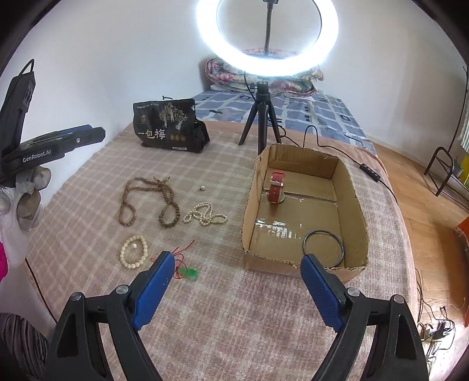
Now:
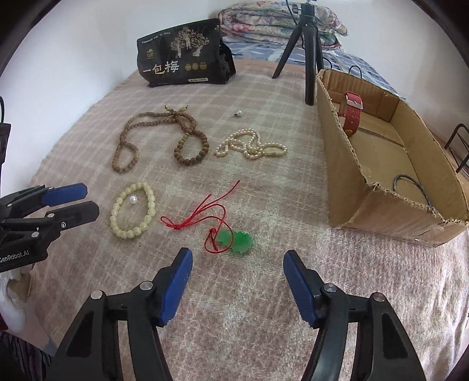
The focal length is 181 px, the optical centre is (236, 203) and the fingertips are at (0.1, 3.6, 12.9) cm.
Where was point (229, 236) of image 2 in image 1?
[185, 270]
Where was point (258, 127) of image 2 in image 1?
[213, 199]
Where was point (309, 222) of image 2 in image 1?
[231, 265]
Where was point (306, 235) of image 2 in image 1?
[227, 273]
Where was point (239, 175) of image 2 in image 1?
[195, 236]
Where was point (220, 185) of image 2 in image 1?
[184, 241]
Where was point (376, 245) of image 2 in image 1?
[278, 281]
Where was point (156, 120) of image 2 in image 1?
[147, 186]
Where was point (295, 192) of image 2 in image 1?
[226, 247]
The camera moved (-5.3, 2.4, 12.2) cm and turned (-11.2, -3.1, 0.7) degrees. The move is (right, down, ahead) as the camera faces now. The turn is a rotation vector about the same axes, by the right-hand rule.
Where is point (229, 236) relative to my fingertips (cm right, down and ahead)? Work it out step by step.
In image 1: (185, 270)
Lens distortion: too large to triangulate
Depth by eye ≈ 13.9 cm
Right of the camera = (x − centre x) × depth / focal length = (229 − 236) × 13.9 / 181 = -0.5 cm
Down from the camera = (y − centre y) × depth / focal length = (236 − 203) × 13.9 / 181 = 2.5 cm
Offset = (right, down, depth) − fingertips = (-0.5, 2.5, 13.9) − (0.1, 3.6, 12.9) = (-0.6, -1.1, 1.0) cm
Would the fingertips close on that exact spot? maybe
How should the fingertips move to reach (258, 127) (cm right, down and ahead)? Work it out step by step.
In image 1: (213, 199)
Lens distortion: small
Without the rotation = (213, 199) rotated by (11.2, 3.1, -0.7) degrees = (222, 163)
Shift in x = 222 − 258 = -36 px
Pixels from centre = 222 − 236 = -14 px
Depth = (focal length × move right − pixels from centre × move ahead) / shift = (181 × (-5.3) − (-14) × 12.2) / (-36) = (-959.3 − (-170.8)) / (-36) = -788.5 / (-36) = 21.9 cm
Right of the camera ≈ 2.9 cm
Down from the camera ≈ -10.0 cm
Offset = (right, down, depth) − fingertips = (2.9, -10.0, 21.9) − (0.1, 3.6, 12.9) = (2.8, -13.6, 9.0) cm
Would the fingertips close on that exact spot? no
